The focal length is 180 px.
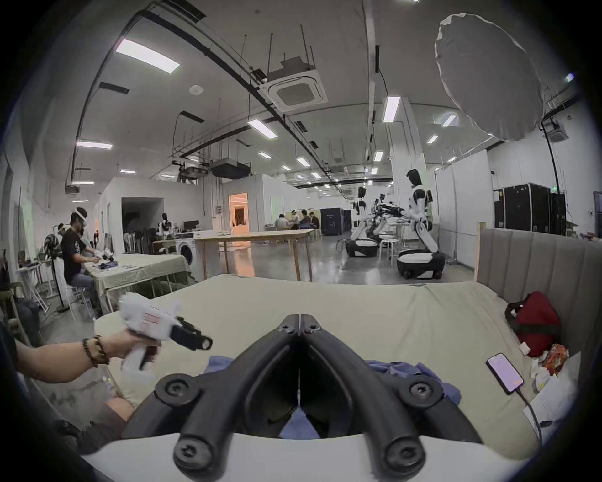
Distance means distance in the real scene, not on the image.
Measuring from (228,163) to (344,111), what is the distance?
4.94m

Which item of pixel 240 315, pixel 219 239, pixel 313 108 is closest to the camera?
pixel 240 315

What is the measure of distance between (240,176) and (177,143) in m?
3.69

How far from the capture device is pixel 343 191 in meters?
8.58

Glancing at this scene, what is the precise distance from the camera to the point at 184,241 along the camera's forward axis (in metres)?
2.58

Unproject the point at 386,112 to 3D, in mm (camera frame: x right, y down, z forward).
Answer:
(2037, -3069, 3199)

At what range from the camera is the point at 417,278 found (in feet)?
6.83

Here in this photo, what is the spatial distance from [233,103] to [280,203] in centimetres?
490.6

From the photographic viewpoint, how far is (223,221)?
313.20 inches

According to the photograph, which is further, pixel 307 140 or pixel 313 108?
pixel 307 140

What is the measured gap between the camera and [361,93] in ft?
14.41

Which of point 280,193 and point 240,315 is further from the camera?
point 280,193

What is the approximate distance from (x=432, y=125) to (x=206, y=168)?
10.04m

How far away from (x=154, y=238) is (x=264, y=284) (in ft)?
22.23

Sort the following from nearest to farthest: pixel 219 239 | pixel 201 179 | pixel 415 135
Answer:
pixel 219 239 → pixel 415 135 → pixel 201 179

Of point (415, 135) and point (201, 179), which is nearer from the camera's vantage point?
point (415, 135)

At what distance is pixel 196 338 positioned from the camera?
33.7 cm

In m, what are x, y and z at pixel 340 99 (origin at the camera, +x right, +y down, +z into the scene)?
(1.388, -4.957, 4.852)

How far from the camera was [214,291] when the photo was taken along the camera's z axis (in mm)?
1075

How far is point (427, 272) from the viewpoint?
1.99 metres

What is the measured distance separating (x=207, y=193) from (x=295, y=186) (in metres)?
4.65

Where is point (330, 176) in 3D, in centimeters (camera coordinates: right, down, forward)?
(149.6, -323.8, 845.7)

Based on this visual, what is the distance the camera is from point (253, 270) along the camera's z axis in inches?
133.95
